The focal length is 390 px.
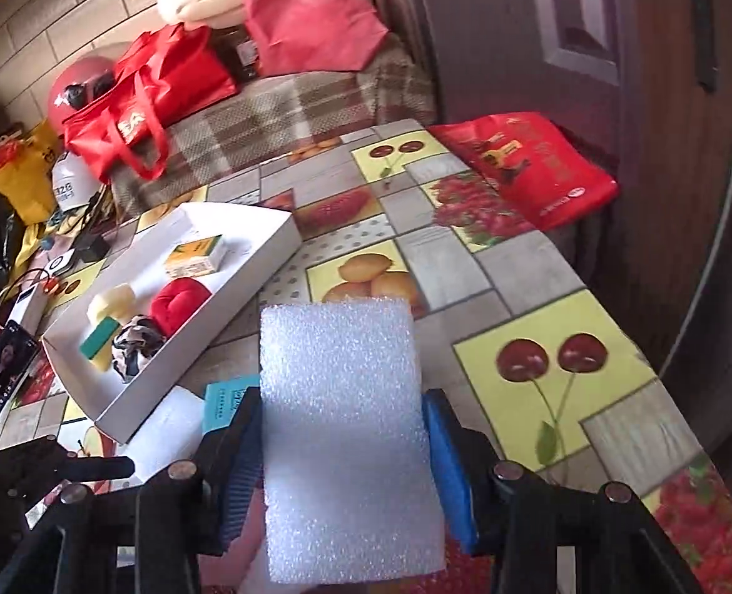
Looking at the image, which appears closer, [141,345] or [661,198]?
[141,345]

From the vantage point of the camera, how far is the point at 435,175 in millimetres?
465

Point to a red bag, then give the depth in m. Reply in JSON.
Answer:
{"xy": [532, 168], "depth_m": 0.601}

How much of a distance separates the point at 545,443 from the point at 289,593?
0.563 feet

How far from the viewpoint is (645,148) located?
0.397 metres

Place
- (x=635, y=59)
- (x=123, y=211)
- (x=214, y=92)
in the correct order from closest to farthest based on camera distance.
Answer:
(x=635, y=59) < (x=214, y=92) < (x=123, y=211)

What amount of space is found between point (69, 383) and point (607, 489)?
0.452 metres

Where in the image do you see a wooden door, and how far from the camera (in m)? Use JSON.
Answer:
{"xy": [569, 30], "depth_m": 0.448}

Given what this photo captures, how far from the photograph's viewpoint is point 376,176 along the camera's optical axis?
0.501 meters

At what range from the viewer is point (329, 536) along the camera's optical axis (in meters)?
0.095

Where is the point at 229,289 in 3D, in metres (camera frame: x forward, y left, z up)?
(0.349, 0.128, 0.007)

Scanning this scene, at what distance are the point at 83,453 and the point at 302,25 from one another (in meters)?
0.726

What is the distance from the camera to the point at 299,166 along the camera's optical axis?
592 mm

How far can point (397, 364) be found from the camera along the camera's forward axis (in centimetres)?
12.2

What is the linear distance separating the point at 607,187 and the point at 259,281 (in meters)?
0.525

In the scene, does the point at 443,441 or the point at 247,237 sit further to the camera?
the point at 247,237

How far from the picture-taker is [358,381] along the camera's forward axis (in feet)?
0.387

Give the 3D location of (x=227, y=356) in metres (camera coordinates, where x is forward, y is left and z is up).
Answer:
(0.335, 0.126, -0.054)

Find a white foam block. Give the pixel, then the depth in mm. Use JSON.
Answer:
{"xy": [350, 443], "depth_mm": 108}

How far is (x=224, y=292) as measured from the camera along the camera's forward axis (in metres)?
0.343
